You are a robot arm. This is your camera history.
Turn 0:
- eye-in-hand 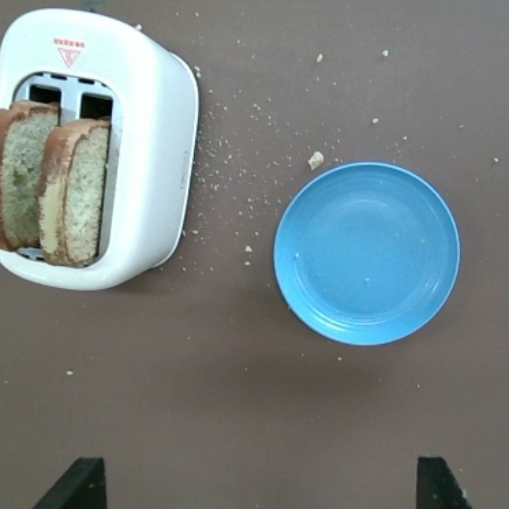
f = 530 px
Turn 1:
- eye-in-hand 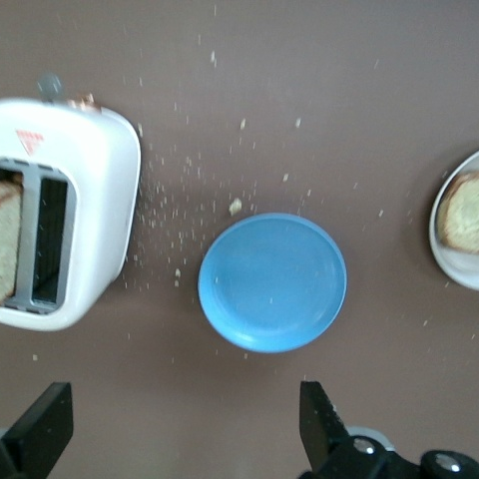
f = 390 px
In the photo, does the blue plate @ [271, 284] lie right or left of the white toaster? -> right
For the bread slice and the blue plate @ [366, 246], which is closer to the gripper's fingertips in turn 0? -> the bread slice
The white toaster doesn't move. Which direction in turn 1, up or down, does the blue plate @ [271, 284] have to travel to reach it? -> up
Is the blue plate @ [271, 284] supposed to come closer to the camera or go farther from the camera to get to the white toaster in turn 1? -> closer
